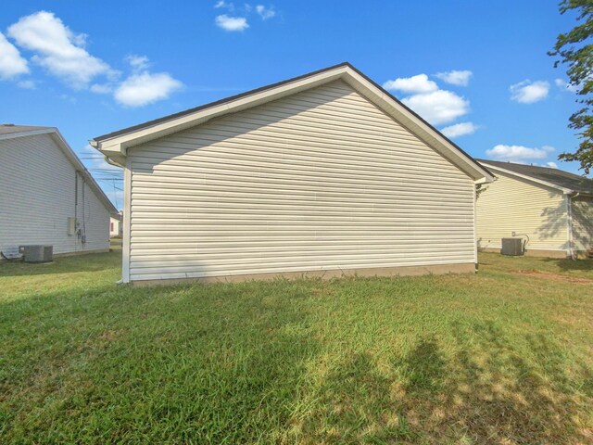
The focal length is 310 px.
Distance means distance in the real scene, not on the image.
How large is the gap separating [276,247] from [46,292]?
14.8ft

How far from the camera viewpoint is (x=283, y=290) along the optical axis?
19.2 ft

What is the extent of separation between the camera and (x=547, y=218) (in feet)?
49.5

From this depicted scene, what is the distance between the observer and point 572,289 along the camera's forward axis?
7012mm

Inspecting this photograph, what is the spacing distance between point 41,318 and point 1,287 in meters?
3.86

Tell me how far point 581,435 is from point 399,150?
7.00m

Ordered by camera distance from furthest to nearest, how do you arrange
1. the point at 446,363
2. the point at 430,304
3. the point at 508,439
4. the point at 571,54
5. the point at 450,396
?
1. the point at 571,54
2. the point at 430,304
3. the point at 446,363
4. the point at 450,396
5. the point at 508,439

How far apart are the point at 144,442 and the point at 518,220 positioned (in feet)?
62.4

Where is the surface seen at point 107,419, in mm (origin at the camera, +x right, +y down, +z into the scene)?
(-1300, 1357, 2168)

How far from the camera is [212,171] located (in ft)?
21.8

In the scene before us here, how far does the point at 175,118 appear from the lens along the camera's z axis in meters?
6.15

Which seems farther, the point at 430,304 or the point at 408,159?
the point at 408,159

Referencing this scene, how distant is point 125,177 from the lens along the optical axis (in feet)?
20.1

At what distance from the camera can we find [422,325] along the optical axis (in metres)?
4.07

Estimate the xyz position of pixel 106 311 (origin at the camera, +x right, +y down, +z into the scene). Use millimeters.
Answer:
(-2705, 1257, 4469)

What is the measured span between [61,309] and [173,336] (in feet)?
7.67

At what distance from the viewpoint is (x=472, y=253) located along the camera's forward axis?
9062mm

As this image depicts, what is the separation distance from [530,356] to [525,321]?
1.42 metres

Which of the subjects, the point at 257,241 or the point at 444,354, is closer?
the point at 444,354

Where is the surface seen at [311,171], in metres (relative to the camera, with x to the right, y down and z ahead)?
(0.36, -1.19, 7.42)

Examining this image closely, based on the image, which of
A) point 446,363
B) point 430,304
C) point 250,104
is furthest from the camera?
point 250,104

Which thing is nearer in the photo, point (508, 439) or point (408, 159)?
point (508, 439)

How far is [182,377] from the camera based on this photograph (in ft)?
8.68
